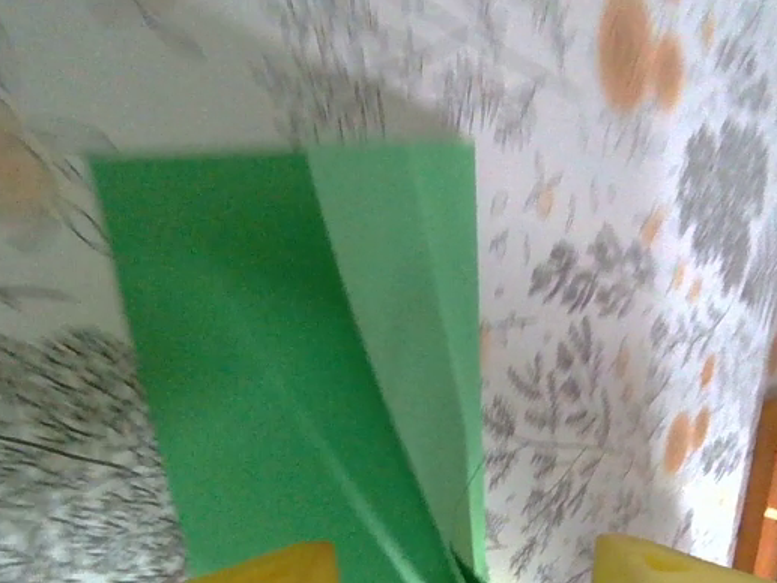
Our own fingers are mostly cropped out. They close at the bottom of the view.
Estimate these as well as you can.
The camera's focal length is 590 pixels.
Prompt: how far is the paper plane at (301, 398) off the gripper line vertically in the hand cam
Response: 0.3 centimetres up.

Prompt: remaining fingertip advance to the paper plane at (301, 398)?
A) 32.1 centimetres
B) 9.1 centimetres
C) 4.8 centimetres
D) 17.1 centimetres
Response: C

Prompt: The paper plane at (301, 398) - right of the hand or not?
A) No
B) Yes
Response: A

